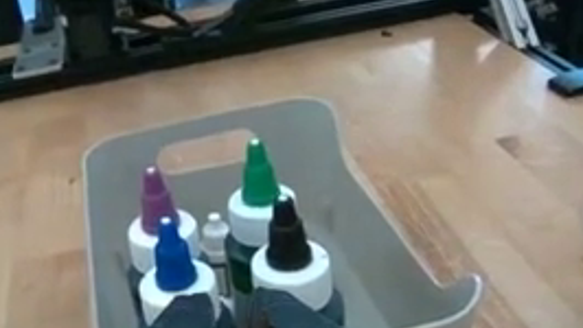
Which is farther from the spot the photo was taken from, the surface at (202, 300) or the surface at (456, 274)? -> The surface at (456, 274)
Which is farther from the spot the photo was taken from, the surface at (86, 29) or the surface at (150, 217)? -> The surface at (86, 29)
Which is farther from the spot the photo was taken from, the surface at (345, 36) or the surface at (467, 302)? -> The surface at (345, 36)
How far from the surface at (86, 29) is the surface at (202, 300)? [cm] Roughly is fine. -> 62 cm
